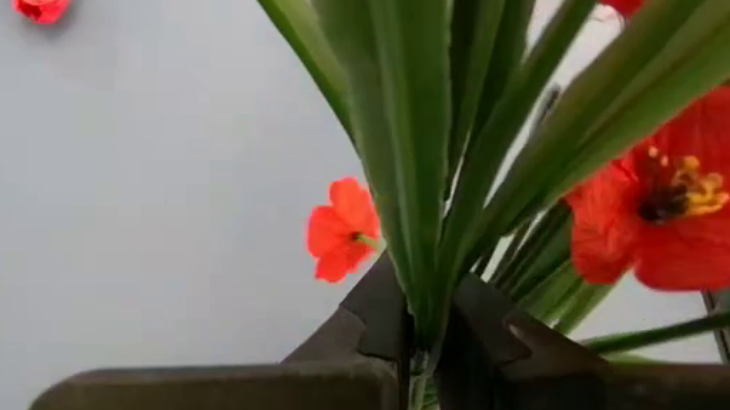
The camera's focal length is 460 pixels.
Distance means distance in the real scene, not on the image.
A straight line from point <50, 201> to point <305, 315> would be 165 mm long.
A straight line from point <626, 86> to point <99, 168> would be 303 mm long.
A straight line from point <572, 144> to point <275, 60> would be 343 mm long.
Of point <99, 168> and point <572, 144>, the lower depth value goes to point <572, 144>.
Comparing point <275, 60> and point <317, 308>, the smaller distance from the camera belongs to point <317, 308>.
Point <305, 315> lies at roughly 289 mm from the camera.
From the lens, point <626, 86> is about 69 mm away.
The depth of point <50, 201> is 272 mm.
